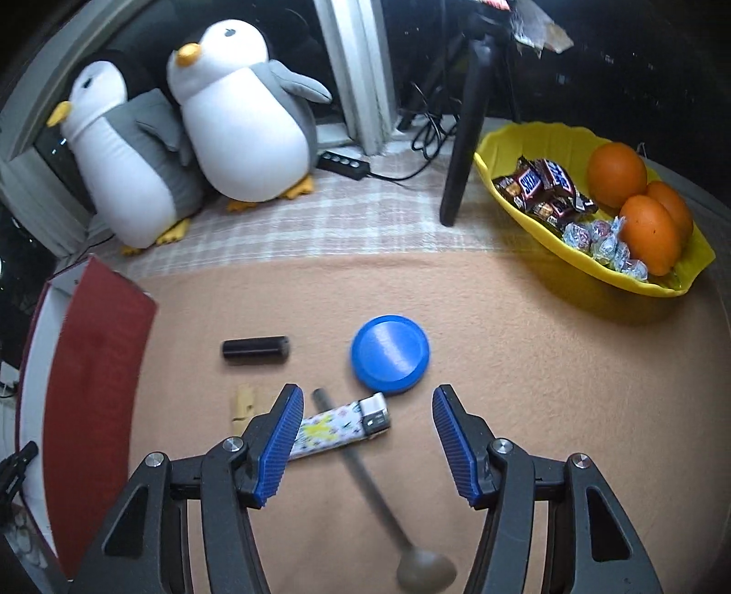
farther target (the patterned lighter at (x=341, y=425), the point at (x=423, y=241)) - The point at (x=423, y=241)
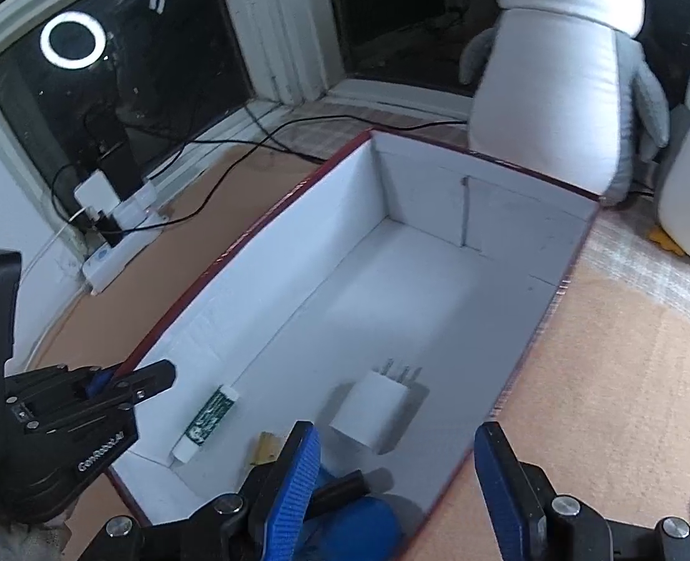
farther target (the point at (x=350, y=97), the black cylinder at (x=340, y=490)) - The point at (x=350, y=97)
